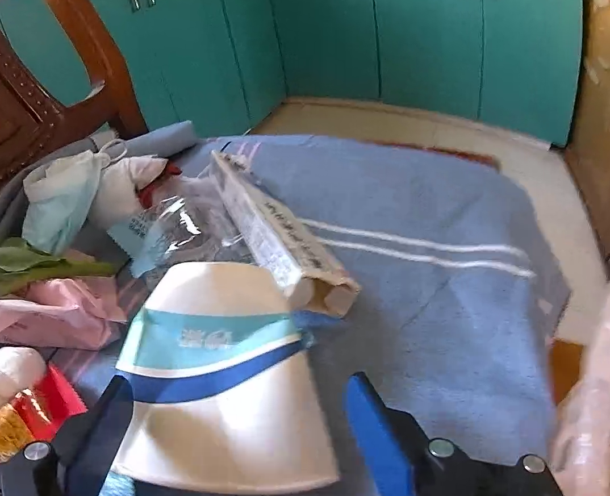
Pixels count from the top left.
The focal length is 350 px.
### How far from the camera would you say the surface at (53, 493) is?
~45 millimeters.

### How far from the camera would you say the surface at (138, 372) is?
~113 millimeters.

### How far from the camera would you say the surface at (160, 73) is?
~790 millimeters.

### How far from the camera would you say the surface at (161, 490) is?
~115 millimeters.

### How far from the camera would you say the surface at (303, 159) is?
~287 millimeters.

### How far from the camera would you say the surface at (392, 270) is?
~199 millimeters.

